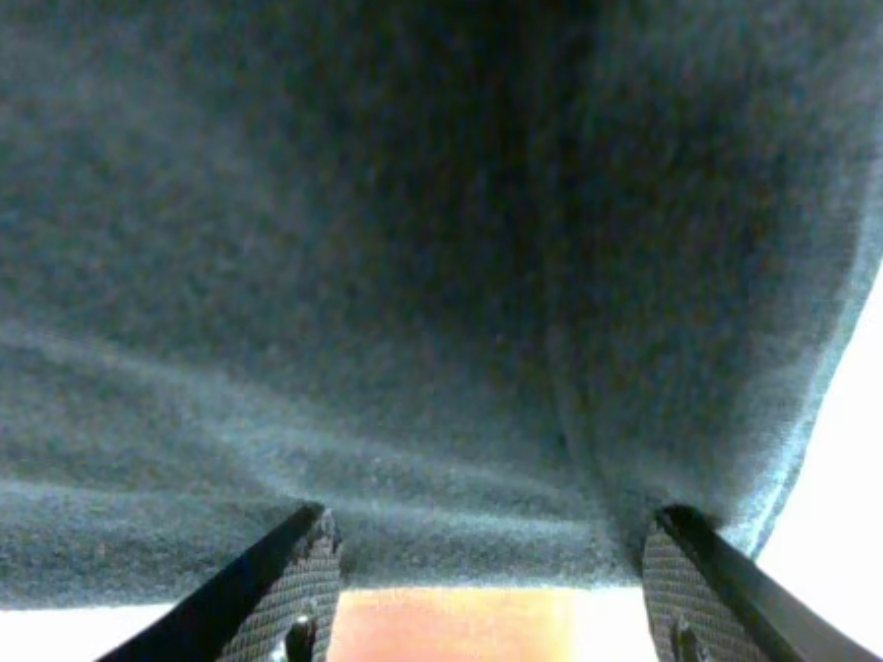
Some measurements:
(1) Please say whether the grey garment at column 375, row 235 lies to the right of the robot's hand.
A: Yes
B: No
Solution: B
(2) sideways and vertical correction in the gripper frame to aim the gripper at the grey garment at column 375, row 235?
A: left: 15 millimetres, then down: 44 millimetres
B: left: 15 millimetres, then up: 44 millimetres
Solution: B
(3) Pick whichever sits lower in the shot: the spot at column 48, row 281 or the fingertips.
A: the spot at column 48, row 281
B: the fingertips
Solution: B
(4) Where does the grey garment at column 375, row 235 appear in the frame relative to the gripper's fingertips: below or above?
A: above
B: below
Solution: A
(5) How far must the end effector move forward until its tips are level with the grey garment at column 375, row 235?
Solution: 9 millimetres
